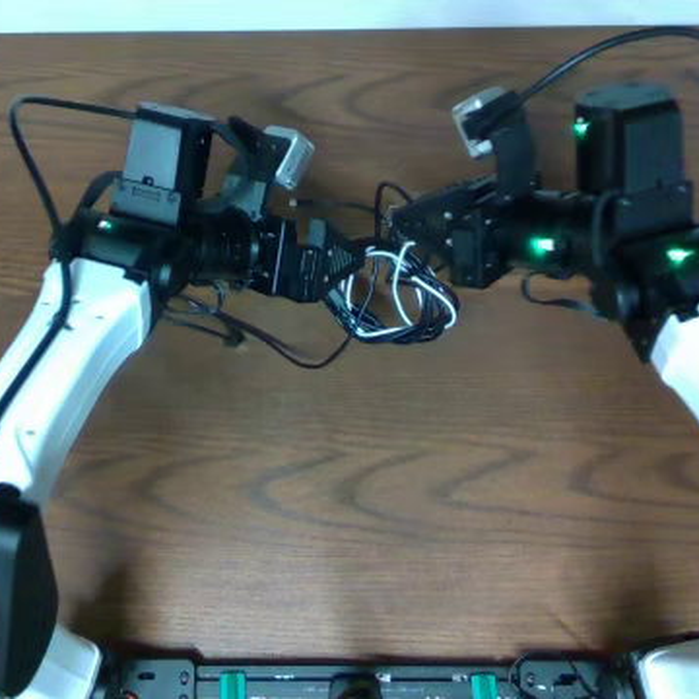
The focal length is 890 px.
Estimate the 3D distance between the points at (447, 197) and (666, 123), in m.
0.172
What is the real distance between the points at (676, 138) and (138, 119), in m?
0.344
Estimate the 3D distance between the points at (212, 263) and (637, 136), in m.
0.309
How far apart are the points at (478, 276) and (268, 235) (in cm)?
16.7
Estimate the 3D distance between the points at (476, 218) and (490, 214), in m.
0.016
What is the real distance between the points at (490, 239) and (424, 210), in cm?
7.5
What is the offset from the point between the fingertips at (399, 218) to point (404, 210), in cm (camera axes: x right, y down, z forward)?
0.3, -0.4, -1.2
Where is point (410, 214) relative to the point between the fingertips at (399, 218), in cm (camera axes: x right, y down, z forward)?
0.7, -0.1, -1.5
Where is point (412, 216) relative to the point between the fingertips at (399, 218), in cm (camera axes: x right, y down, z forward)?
0.9, 0.1, -1.6
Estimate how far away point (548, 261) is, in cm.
62.2
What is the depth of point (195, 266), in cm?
66.9
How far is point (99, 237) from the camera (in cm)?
57.3
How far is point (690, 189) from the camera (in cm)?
55.2
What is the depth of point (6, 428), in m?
0.467
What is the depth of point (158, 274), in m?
0.581
